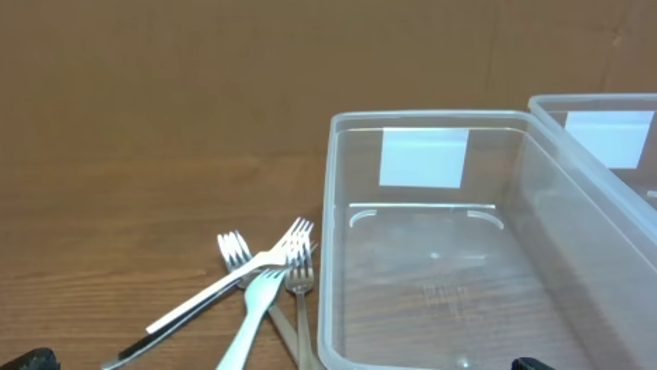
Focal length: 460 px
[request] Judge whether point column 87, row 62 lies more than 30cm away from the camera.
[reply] yes
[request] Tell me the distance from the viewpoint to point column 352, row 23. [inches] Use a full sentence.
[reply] The distance from the camera to point column 352, row 23 is 21.6in.
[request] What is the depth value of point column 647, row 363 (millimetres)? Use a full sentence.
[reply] The range from the camera to point column 647, row 363 is 289mm.
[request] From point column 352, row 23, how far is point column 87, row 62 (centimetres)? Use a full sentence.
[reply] Between point column 352, row 23 and point column 87, row 62, the distance is 32.5cm.
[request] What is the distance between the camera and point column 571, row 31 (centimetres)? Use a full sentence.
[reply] The estimated depth of point column 571, row 31 from the camera is 57.2cm.
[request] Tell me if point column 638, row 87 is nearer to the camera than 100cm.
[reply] yes
